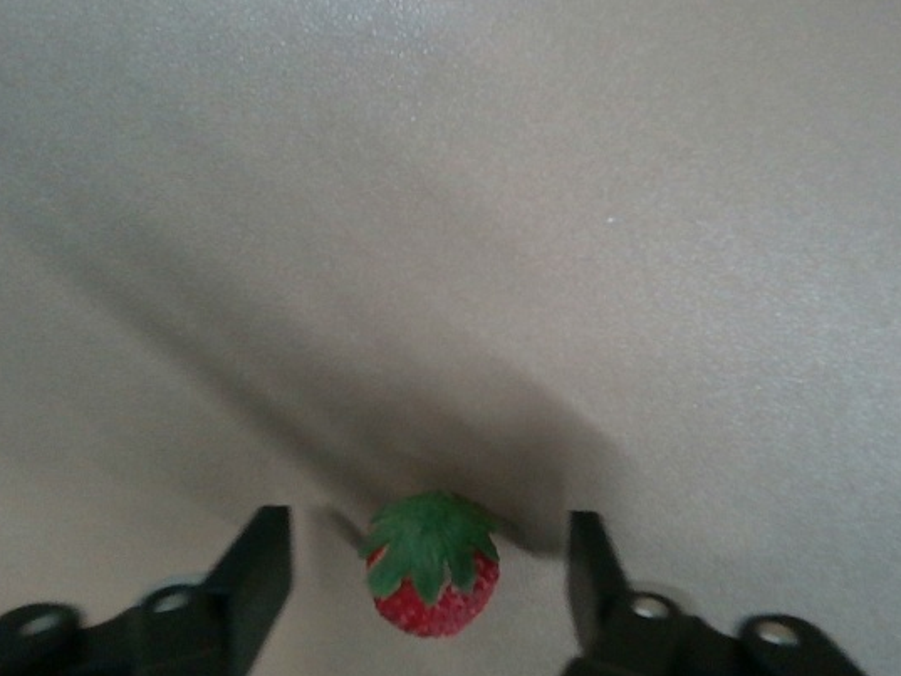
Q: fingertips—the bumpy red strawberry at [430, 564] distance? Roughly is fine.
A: Close to 2 centimetres.
